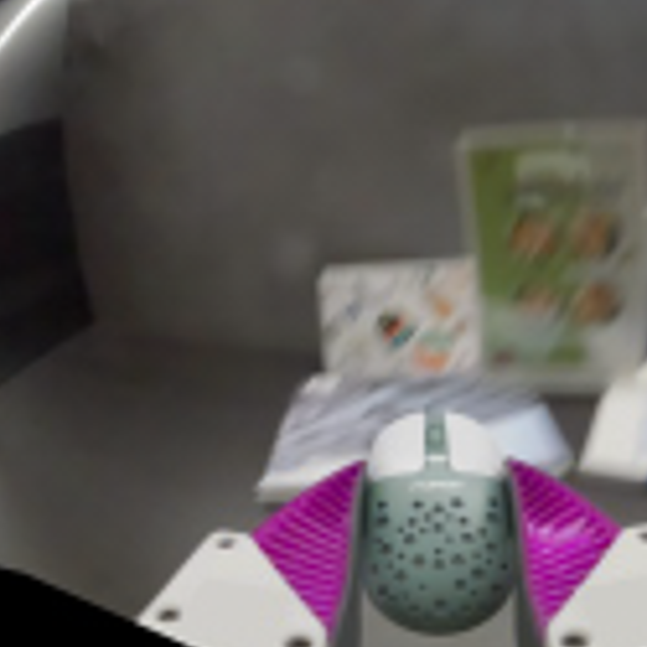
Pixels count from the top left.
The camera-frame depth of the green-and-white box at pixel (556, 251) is 45.2 cm.
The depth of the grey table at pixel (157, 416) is 61.3 cm.
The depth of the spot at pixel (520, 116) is 47.8 cm.
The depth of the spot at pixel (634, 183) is 38.0 cm.
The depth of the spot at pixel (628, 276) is 42.1 cm.
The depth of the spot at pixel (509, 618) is 25.9 cm.
